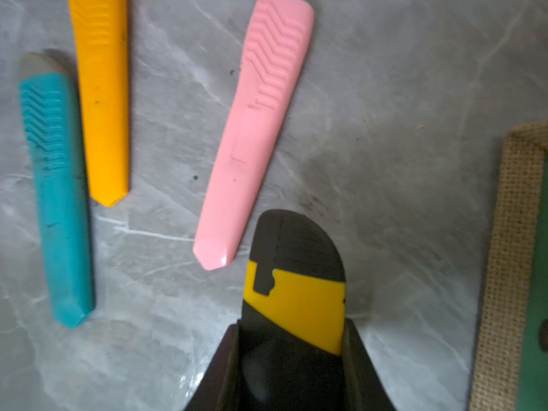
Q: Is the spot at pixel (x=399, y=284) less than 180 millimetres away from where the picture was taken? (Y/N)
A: Y.
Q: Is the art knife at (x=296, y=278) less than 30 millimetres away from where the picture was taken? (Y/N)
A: N.
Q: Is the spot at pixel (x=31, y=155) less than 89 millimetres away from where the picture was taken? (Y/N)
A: N.
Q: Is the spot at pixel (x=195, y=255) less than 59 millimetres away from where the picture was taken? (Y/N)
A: N.
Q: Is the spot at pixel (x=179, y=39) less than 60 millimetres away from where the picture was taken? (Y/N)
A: N.
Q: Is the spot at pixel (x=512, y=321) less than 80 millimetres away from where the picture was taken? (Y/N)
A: N.
